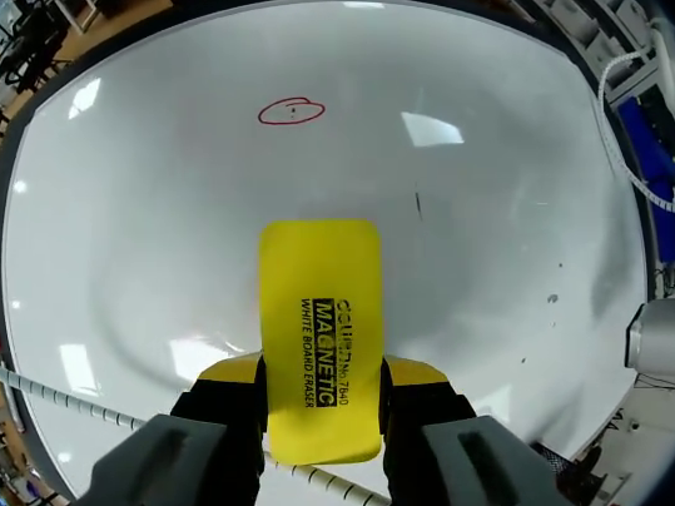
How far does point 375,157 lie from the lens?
0.16 metres

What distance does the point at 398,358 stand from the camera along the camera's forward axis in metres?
0.10

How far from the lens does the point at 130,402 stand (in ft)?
0.40

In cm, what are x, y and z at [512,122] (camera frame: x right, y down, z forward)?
(15.8, -11.3, 17.5)

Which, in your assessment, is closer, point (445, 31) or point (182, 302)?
point (182, 302)

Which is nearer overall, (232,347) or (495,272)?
(232,347)

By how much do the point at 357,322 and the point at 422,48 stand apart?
0.23 m

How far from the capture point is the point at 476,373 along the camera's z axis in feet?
0.48

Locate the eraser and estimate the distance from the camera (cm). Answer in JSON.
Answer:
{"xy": [319, 327], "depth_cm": 9.2}

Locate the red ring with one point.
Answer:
[293, 110]

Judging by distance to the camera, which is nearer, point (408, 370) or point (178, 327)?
point (408, 370)

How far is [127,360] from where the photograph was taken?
0.13 meters

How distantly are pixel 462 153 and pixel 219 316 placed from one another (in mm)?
192

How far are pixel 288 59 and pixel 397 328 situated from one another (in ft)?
0.67

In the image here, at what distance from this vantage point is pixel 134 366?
0.13 meters

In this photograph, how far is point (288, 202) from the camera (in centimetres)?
14.9

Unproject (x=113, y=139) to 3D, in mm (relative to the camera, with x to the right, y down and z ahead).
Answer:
(-181, -91, 141)

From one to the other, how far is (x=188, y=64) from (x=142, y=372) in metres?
0.24

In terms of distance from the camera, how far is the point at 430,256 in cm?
15.3
